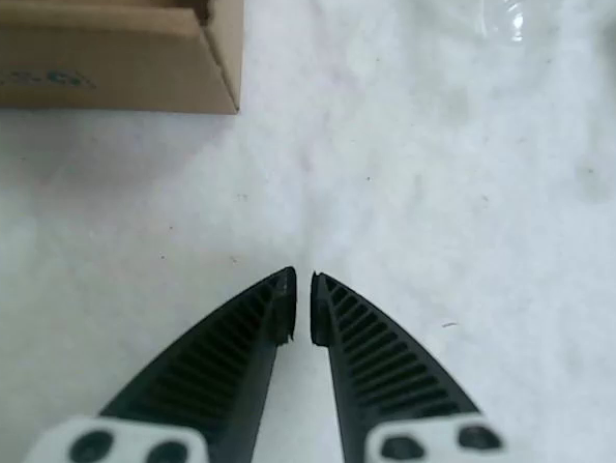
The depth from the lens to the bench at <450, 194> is 15.4 centimeters.
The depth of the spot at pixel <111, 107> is 14.6 centimeters.
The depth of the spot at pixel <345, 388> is 9.3 centimeters.
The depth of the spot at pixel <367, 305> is 11.8 centimeters.
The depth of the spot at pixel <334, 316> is 11.4 centimeters.
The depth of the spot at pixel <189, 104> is 14.0 centimeters.
